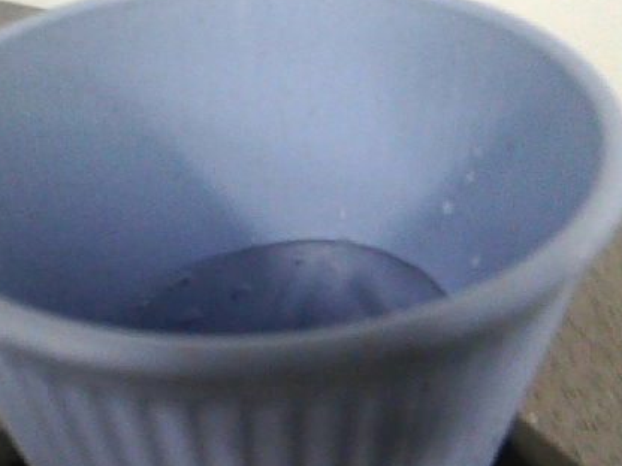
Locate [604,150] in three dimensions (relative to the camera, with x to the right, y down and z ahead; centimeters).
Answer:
(2.8, -0.8, 7.2)

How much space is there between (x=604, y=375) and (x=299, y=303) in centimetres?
16.6

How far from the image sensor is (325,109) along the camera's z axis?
11.4 centimetres

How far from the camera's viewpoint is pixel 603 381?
0.819ft

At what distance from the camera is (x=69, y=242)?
10.6 cm

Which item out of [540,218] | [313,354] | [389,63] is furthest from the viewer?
[389,63]

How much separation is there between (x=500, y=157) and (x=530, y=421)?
161 mm

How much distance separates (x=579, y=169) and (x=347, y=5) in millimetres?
43

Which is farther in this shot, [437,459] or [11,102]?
[11,102]

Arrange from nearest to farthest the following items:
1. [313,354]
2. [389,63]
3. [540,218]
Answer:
[313,354]
[540,218]
[389,63]

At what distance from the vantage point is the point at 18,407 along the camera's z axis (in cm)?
6.3

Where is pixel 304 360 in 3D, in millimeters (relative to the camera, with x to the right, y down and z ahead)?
(0, 9, 51)

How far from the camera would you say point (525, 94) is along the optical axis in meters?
0.090

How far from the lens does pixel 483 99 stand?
0.097 meters

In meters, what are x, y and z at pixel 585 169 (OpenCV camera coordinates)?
(0.028, -0.006, 0.076)

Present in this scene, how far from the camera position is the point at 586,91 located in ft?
0.260

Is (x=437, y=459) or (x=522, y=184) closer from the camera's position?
(x=437, y=459)

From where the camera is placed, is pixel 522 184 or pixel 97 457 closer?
pixel 97 457

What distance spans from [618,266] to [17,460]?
254mm

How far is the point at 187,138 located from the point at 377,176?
1.20 inches

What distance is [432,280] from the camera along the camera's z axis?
0.115 meters

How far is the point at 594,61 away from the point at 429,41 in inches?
10.62

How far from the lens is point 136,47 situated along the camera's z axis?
105 mm
